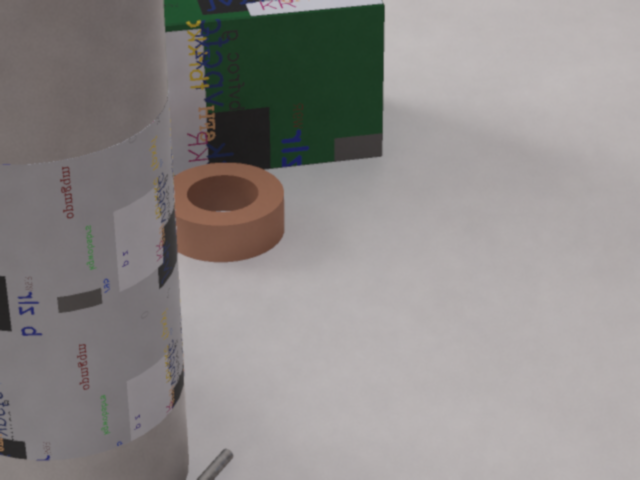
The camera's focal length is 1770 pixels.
Q: Report the depth value at the box seen at (274, 81). Report lengths in inches. Leave out the unit.
A: 32.2
Q: Pixel (214, 30) is how far from the camera, in inches? Leave out the unit.
A: 31.4
Q: Pixel (242, 367): more than 15 in from the lens or not? Write 1 for yes and 0 for no.
A: 1
